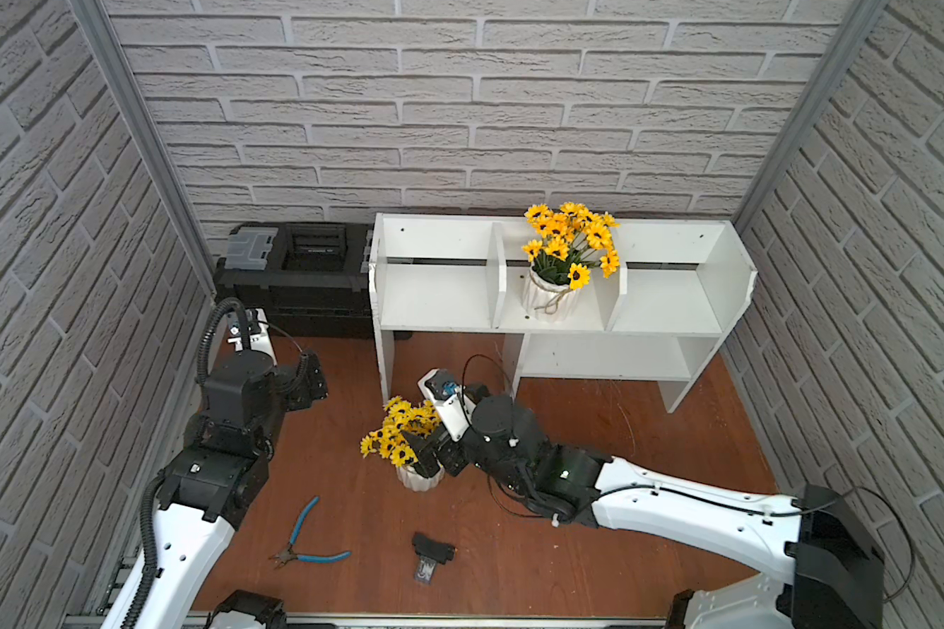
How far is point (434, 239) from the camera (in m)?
0.866
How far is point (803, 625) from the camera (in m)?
0.457
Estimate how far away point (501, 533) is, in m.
0.874
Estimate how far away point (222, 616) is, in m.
0.638
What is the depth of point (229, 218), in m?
1.136
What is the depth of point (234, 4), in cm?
80.5
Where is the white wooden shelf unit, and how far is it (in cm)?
(676, 286), 90.2 cm
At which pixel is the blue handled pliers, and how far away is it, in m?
(289, 555), 0.840 m
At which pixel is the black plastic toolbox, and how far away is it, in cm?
(302, 279), 101.0 cm
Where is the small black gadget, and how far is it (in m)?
(430, 555), 0.835 m
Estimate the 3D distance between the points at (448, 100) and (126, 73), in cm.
55.0
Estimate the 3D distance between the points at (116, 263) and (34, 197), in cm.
19.6
